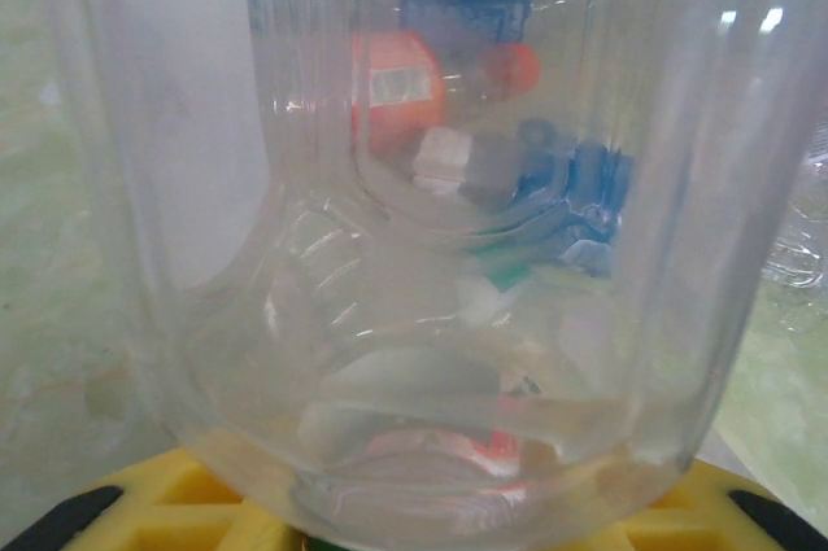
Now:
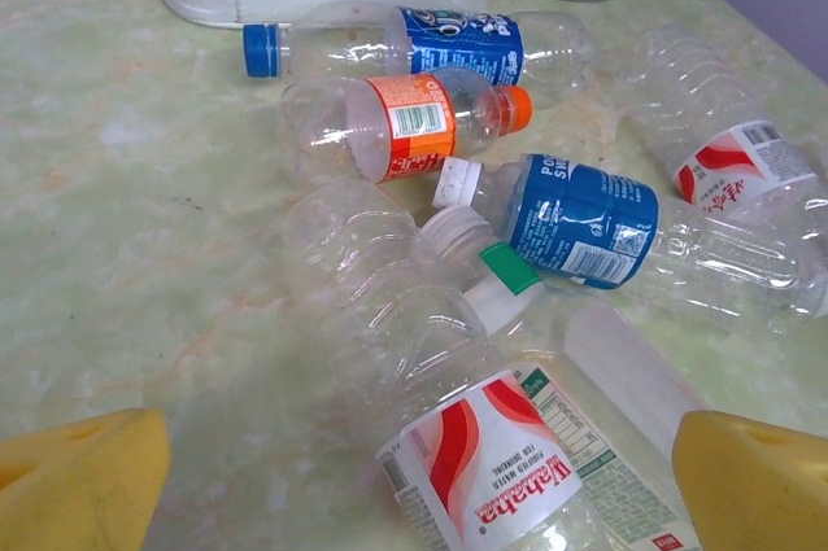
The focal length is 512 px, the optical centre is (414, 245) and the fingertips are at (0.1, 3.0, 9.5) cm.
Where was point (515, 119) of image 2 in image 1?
[519, 82]
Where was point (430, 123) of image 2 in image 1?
[413, 91]
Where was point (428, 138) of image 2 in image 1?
[412, 106]
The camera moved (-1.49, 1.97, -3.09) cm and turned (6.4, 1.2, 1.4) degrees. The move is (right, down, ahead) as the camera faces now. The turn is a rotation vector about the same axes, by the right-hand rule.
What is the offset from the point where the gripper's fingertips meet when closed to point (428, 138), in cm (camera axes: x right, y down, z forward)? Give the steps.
Same point in image 1: (412, 106)
Lens distortion: small
Without the rotation = (412, 106) rotated by (-6.4, -1.2, -1.4) degrees = (399, 166)
Disparity in x = 399 − 428 = -29 px
Pixels from centre = 399 − 414 = -15 px
Depth = (focal length × move right − pixels from centre × move ahead) ÷ disparity = (512 × (-1.49) − (-15) × (-3.09)) ÷ (-29) = (-762.88 − 46.35) ÷ (-29) = -809.23 ÷ (-29) = 27.9 cm
Right of the camera = (x − centre x) × depth ÷ focal length = (428 − 414) × 27.9 ÷ 512 = 0.8 cm
Down from the camera = (y − centre y) × depth ÷ focal length = (138 − 245) × 27.9 ÷ 512 = -5.8 cm
Offset = (right, down, depth) − fingertips = (0.8, -5.8, 27.9) − (0.1, 3.0, 9.5) = (0.7, -8.8, 18.4) cm
Between the fingers? no
